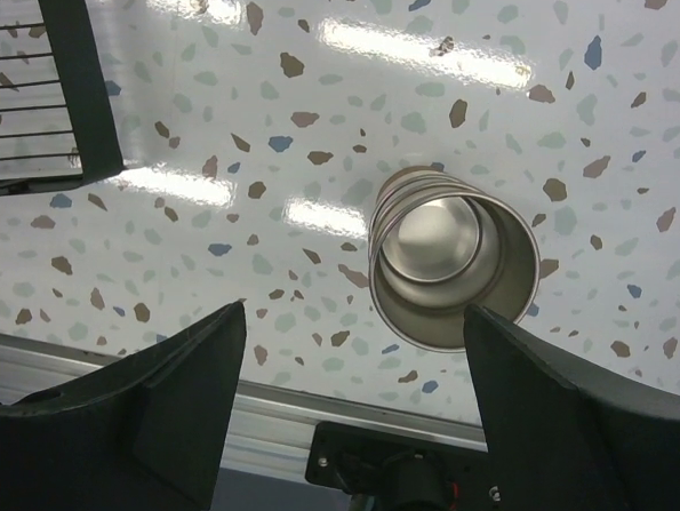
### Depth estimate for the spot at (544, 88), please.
Roughly 32.3 centimetres.

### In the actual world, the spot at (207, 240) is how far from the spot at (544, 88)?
Roughly 28.9 centimetres.

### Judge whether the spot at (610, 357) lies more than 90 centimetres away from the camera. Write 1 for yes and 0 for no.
0

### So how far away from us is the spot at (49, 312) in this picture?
Roughly 41.2 centimetres.

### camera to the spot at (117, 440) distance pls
Roughly 7.1 centimetres.

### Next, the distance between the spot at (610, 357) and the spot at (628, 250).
Roughly 10.0 centimetres.

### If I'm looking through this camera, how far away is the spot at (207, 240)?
Roughly 37.9 centimetres.

